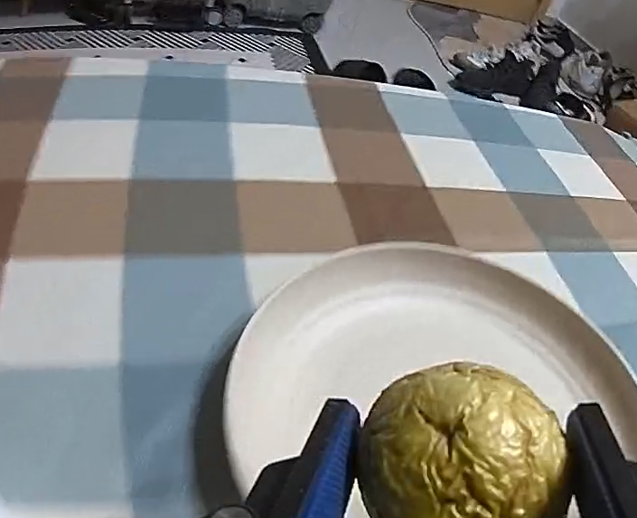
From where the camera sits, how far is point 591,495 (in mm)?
82

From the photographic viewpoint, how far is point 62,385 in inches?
9.52

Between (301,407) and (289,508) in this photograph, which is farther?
(301,407)

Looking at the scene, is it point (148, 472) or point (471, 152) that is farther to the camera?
point (471, 152)

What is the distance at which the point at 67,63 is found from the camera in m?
0.442

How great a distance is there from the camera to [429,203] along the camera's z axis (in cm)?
40.1

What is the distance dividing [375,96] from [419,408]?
0.445 metres

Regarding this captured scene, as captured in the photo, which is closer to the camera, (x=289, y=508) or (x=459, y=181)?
(x=289, y=508)

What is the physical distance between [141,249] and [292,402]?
130 millimetres

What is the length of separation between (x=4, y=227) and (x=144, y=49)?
1.404 metres

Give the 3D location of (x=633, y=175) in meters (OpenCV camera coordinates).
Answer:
(0.334, -0.093, 0.519)

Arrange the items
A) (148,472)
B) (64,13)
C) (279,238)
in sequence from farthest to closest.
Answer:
(64,13), (279,238), (148,472)

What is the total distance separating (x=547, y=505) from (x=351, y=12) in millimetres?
2306

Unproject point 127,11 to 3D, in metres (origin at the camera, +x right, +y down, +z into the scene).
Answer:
(-0.665, -0.784, 1.609)

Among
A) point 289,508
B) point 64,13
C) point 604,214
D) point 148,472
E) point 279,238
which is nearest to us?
point 289,508

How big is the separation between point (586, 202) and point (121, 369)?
40.6 centimetres

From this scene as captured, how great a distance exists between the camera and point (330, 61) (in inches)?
68.23

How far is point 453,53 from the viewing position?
2046 millimetres

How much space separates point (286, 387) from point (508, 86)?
5.620 ft

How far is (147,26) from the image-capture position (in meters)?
1.632

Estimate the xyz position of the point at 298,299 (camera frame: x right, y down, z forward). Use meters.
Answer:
(-0.010, 0.020, 0.276)

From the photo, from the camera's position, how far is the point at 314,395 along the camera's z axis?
259mm

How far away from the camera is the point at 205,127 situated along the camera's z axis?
0.410 metres
